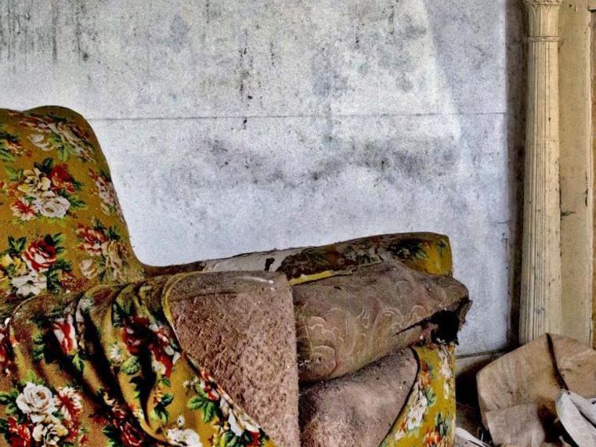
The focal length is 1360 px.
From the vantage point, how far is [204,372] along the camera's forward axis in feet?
7.12

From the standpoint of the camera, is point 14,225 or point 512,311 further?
point 512,311

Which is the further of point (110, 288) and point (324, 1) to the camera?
point (324, 1)

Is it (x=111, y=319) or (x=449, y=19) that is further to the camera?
(x=449, y=19)

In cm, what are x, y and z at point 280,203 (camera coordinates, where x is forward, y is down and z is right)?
(379, -5, -5)

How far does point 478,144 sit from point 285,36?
709mm

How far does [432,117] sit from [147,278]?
4.61 ft

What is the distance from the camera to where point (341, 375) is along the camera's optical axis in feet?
7.99

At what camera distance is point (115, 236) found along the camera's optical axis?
2891 millimetres

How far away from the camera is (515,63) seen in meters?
4.05

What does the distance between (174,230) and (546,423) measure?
1.12 m

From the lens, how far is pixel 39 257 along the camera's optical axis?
2661mm

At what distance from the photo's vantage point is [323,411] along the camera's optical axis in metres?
2.35

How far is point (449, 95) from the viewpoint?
13.1 feet

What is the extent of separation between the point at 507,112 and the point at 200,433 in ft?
7.09

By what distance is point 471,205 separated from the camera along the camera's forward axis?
406 cm

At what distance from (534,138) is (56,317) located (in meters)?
2.01

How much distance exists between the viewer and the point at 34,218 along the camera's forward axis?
2.70 metres

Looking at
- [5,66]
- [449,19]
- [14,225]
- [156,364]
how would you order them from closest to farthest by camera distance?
[156,364]
[14,225]
[5,66]
[449,19]

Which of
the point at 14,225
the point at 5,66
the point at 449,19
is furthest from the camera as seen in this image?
the point at 449,19

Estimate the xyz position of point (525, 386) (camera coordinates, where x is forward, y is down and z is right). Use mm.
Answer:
(3778, 454, 635)

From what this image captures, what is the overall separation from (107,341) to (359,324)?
17.9 inches

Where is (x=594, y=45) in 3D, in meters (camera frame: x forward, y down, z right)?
(3.93, -0.51, 0.86)
